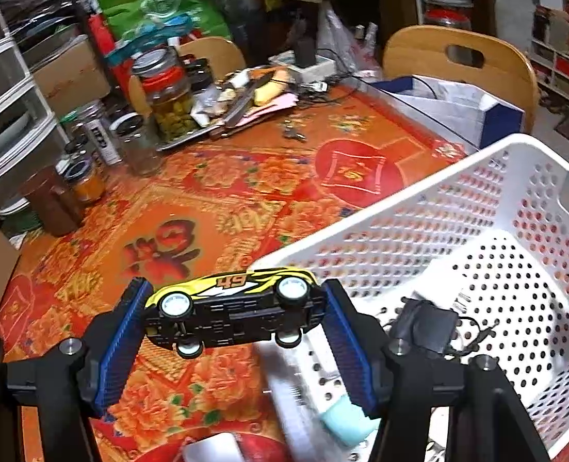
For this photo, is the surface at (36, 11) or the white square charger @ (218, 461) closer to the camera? The white square charger @ (218, 461).
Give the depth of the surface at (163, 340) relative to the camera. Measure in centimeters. About 10.8 cm.
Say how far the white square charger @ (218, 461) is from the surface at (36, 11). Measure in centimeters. About 130.7 cm.
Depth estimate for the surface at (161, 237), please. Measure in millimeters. About 537 mm.
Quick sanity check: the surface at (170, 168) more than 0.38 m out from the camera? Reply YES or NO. YES.
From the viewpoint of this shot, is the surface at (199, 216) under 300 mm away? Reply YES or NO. NO.
